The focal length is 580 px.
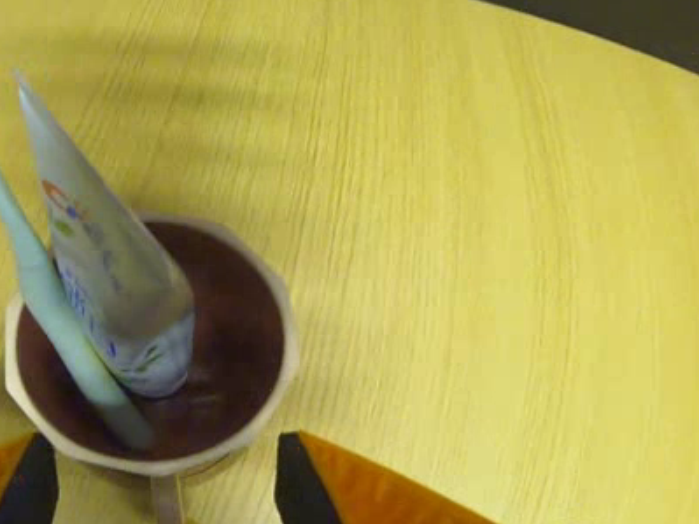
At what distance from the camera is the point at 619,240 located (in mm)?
323

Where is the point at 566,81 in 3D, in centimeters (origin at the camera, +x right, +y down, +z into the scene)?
(16.7, -13.6, 37.0)

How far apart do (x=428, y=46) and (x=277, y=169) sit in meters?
0.156

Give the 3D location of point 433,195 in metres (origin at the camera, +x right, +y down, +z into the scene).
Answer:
(0.047, -0.039, 0.305)

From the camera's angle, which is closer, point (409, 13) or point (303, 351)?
point (303, 351)

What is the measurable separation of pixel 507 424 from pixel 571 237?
12.6 centimetres

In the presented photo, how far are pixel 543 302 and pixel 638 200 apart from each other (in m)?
0.120

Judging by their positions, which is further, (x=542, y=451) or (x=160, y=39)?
(x=160, y=39)

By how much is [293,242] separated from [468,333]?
0.103 m

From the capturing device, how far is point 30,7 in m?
0.300

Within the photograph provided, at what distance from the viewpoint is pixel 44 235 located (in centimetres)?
24.4

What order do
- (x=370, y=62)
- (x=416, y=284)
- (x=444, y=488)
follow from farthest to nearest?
(x=370, y=62), (x=416, y=284), (x=444, y=488)

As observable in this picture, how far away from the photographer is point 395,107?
0.324 metres

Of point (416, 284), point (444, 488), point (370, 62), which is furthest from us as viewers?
point (370, 62)

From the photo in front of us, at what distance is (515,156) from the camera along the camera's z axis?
330 mm

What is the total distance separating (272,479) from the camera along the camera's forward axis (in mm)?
228

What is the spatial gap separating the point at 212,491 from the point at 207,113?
0.730 feet

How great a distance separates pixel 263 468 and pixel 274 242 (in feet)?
0.398

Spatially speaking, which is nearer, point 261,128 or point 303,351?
point 303,351

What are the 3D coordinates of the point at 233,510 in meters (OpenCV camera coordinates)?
(-0.041, 0.123, 0.218)

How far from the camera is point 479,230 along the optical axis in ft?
0.994

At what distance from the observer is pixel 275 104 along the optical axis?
1.008 ft

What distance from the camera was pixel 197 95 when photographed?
0.299 m
